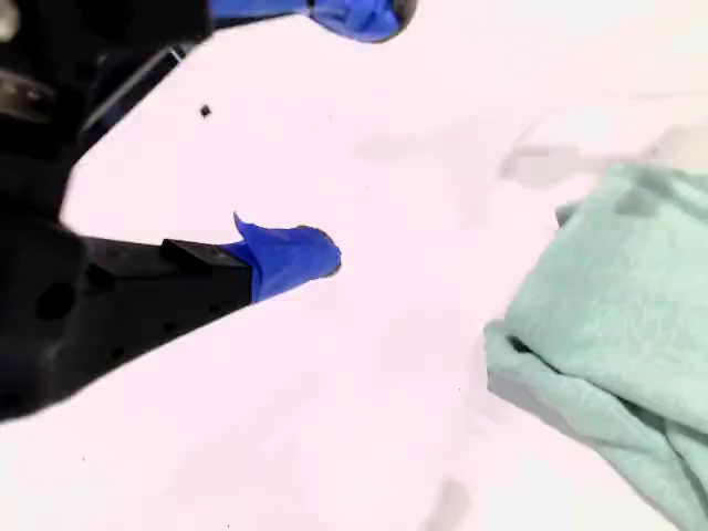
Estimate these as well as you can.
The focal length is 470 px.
What's the z-distance of pixel x=381, y=492 from the camera? Use a full sentence.
In camera coordinates, pixel x=381, y=492 has a depth of 8.7 inches.
What's the distance to pixel x=355, y=381 from the camera position? Use a full sentence.
The distance between the camera and pixel x=355, y=381 comes out to 10.4 inches.
Is pixel x=648, y=502 nearer to the point the photo was taken from than pixel x=371, y=470?
Yes
